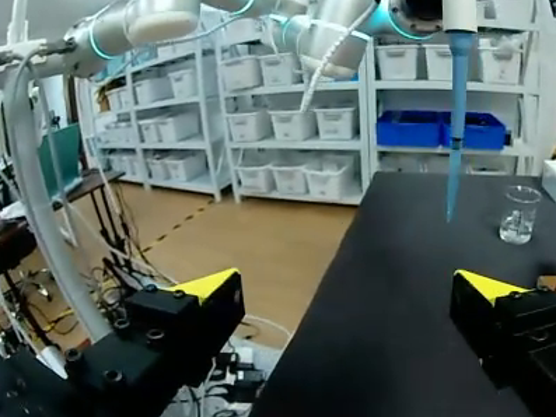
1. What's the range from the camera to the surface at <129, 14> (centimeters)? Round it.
40 cm.
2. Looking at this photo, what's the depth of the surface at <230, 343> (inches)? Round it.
42 in.
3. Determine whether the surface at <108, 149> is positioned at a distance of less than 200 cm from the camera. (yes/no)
No.
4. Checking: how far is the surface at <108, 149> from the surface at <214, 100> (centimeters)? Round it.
225 cm.
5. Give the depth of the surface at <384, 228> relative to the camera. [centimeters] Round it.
50 cm.
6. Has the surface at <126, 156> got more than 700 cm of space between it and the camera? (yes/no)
No.
